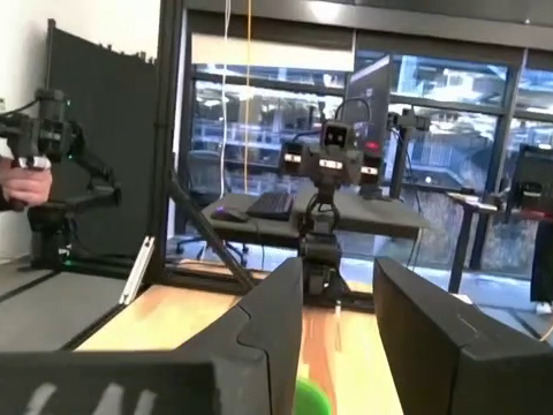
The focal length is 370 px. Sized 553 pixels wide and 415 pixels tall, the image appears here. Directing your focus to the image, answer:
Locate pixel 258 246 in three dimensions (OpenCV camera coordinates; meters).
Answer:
(-0.055, 0.125, 1.220)

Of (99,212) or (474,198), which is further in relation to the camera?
(474,198)

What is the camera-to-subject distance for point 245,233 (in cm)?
121.0

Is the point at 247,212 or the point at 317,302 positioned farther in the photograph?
the point at 247,212

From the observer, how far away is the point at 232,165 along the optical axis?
3883mm

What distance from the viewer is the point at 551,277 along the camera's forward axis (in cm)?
262.7

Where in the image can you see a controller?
(13, 145)

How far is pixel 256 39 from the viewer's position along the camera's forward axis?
142.77 inches

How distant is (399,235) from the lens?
1.172 metres

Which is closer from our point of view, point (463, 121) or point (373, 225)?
point (373, 225)

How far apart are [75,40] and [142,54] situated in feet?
2.171

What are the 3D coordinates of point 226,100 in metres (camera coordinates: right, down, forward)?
(-0.491, -1.063, 3.775)

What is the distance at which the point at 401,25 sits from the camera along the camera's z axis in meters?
3.402

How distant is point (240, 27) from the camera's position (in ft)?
11.879

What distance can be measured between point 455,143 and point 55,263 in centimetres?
360.9

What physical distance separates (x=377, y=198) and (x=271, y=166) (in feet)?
7.580

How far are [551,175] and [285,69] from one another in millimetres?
2470

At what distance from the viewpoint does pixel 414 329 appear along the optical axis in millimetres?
73
